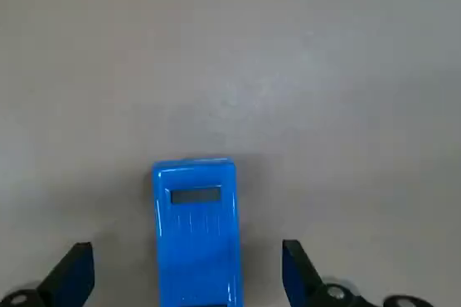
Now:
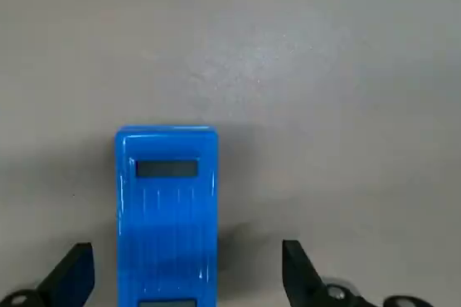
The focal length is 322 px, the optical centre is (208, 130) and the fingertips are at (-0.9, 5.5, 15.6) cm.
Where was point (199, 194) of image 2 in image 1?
[223, 215]
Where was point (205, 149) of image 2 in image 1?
[225, 178]
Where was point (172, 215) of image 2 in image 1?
[202, 234]
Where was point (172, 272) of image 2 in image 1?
[203, 282]
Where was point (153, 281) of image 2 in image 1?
[189, 291]
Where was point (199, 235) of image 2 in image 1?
[224, 250]
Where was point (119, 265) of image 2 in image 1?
[161, 279]
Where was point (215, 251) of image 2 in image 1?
[239, 263]
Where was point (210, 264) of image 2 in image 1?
[235, 274]
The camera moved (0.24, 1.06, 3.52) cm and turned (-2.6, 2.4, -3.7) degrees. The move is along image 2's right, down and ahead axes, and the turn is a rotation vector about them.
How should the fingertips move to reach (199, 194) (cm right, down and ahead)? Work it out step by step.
Same point in image 1: (223, 215)
Lens distortion: small
Corrected for the turn = (223, 215) rotated by (2.6, -2.4, 3.7) degrees = (204, 200)
Parallax in y = 200 - 194 = 6 px, too small to triangulate
Depth ~ 16.2 cm
Right of the camera = (x - centre x) * depth / focal length = (199 - 208) * 16.2 / 322 = -0.5 cm
Down from the camera = (y - centre y) * depth / focal length = (194 - 130) * 16.2 / 322 = 3.2 cm
From the fingertips = (right, down, depth) - fingertips = (-0.5, 3.2, 16.2) - (-0.9, 5.5, 15.6) = (0.4, -2.3, 0.6) cm
Is that point where the fingertips would close? no
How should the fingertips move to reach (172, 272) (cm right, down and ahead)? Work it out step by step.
Same point in image 1: (203, 282)
Lens distortion: small
Corrected for the turn = (203, 282) rotated by (2.6, -2.4, 3.7) degrees = (181, 264)
Parallax in x = 181 - 172 = 9 px, too small to triangulate
Depth ~ 16.3 cm
Right of the camera = (x - centre x) * depth / focal length = (172 - 208) * 16.3 / 322 = -1.8 cm
Down from the camera = (y - centre y) * depth / focal length = (272 - 130) * 16.3 / 322 = 7.2 cm
From the fingertips = (right, down, depth) - fingertips = (-1.8, 7.2, 16.3) - (-0.9, 5.5, 15.6) = (-0.9, 1.7, 0.7) cm
Is that point where the fingertips would close? no
